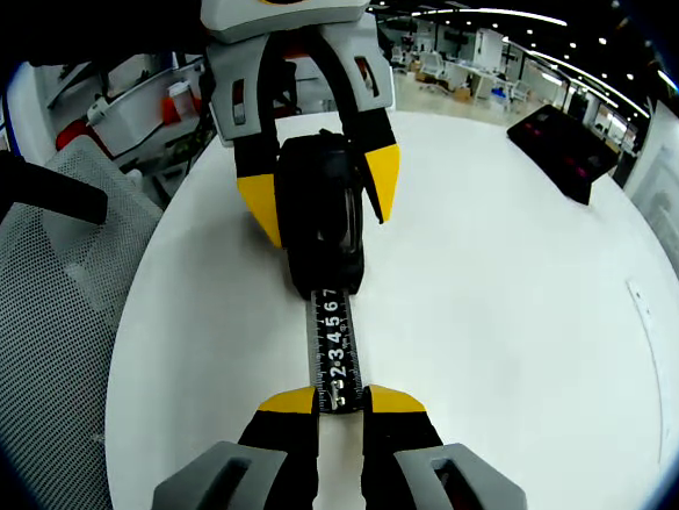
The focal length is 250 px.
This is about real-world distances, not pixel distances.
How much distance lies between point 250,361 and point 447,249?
170mm

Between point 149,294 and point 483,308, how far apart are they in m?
0.275

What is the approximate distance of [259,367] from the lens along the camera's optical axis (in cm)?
13.4

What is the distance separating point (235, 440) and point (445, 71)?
494.0 centimetres

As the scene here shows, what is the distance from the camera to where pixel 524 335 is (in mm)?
135

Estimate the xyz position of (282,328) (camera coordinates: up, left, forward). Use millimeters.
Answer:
(-47, 37, 152)

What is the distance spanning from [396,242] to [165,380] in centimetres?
20.7

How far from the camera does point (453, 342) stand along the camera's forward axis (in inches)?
5.49

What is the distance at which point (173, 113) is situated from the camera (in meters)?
0.778

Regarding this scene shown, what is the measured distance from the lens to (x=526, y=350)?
0.419ft

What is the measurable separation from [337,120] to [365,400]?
0.442 metres

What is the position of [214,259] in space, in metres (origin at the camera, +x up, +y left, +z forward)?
(-0.003, 0.108, 0.193)

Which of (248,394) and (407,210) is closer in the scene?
(248,394)

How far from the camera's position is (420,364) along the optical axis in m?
0.132

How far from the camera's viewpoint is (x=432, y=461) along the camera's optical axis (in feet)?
0.144

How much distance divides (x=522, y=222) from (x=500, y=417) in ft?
0.656

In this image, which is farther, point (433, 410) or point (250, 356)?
point (250, 356)

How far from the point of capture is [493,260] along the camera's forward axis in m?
0.180

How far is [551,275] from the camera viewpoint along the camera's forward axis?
165 millimetres

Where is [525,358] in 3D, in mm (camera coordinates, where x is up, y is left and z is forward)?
(-70, -129, 124)

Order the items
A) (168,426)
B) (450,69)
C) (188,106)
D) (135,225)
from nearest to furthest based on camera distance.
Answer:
(168,426), (135,225), (188,106), (450,69)

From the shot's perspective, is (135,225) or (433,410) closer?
(433,410)

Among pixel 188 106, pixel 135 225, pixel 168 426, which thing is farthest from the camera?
pixel 188 106
